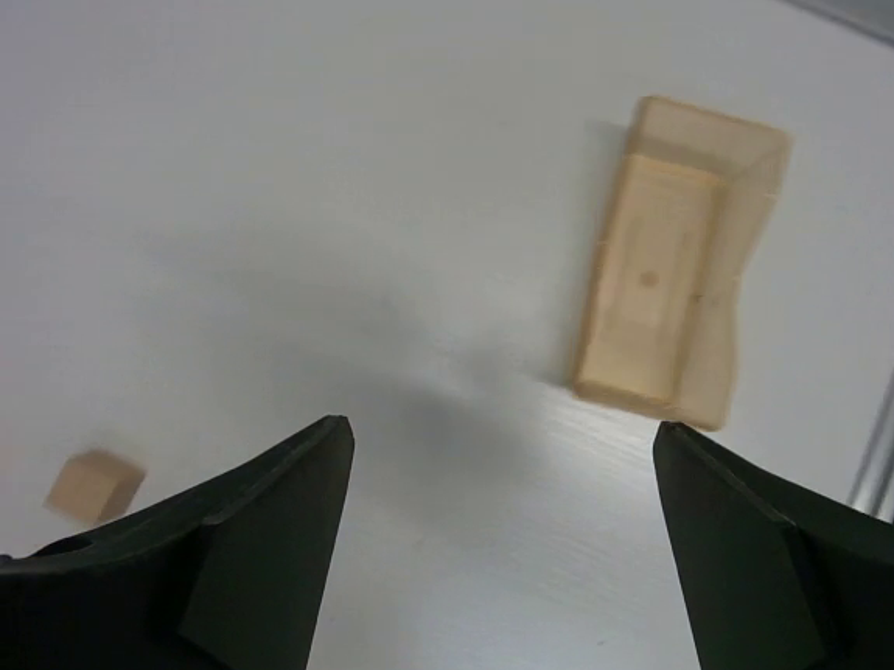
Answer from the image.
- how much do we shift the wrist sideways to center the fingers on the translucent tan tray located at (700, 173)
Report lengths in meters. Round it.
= right by 0.12
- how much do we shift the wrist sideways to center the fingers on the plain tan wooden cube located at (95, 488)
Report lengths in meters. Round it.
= left by 0.23
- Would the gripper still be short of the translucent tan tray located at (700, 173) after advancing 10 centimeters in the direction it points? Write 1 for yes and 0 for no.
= 1
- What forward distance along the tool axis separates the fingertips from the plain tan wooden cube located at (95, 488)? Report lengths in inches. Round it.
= 3
